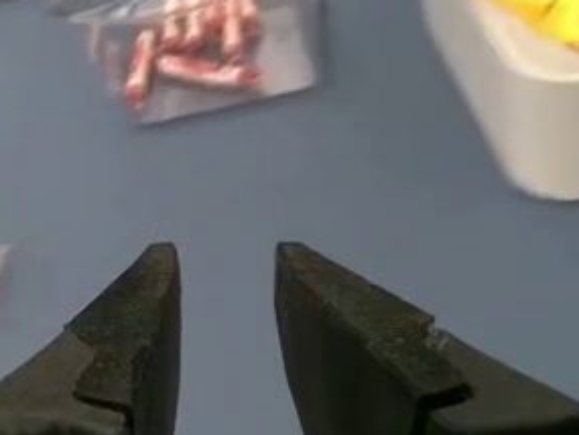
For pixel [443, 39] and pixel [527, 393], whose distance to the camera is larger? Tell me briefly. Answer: When pixel [443, 39] and pixel [527, 393] are compared by camera distance, the farther is pixel [443, 39].
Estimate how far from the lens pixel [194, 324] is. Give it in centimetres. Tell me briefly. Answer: Pixel [194, 324] lies at roughly 32.0 cm from the camera.
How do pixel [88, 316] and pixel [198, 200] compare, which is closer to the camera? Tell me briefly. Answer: For pixel [88, 316] versus pixel [198, 200], closer to the camera is pixel [88, 316].
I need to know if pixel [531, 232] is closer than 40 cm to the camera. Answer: yes
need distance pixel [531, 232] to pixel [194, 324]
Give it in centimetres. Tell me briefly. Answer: The segment joining pixel [531, 232] and pixel [194, 324] has a length of 16.1 cm.
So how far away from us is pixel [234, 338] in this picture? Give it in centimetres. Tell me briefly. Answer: In this image, the depth of pixel [234, 338] is roughly 31.2 cm.
